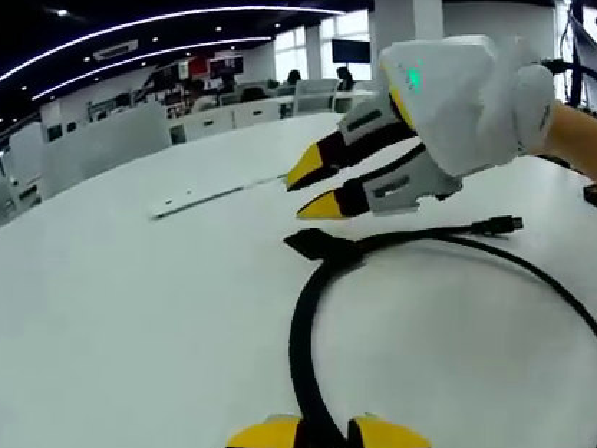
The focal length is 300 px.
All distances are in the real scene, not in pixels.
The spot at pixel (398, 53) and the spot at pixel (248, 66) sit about 6.53 m from each other.
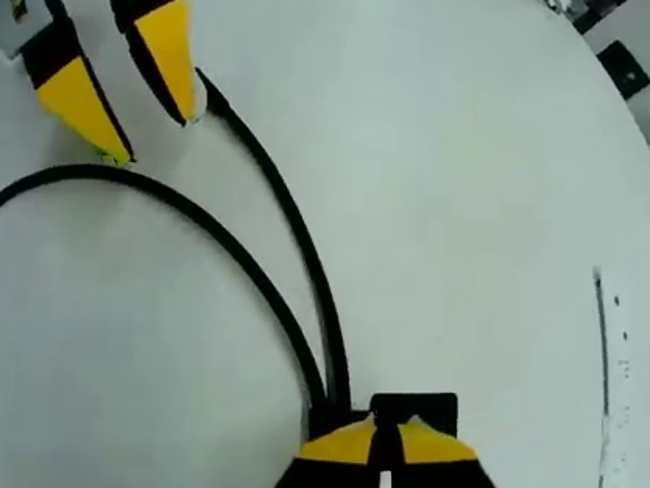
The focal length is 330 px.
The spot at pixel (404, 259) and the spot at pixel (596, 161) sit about 0.34 m from each other.
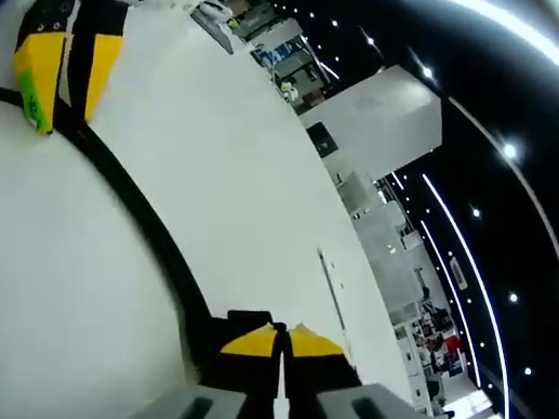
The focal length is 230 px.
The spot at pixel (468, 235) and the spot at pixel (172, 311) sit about 5.56 m from each other.
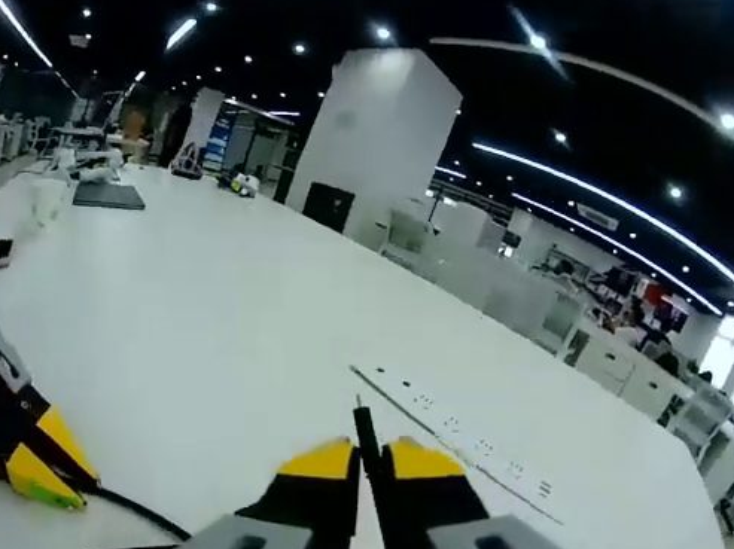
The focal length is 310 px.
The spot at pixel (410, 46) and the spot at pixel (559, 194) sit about 3.87 m from each other.
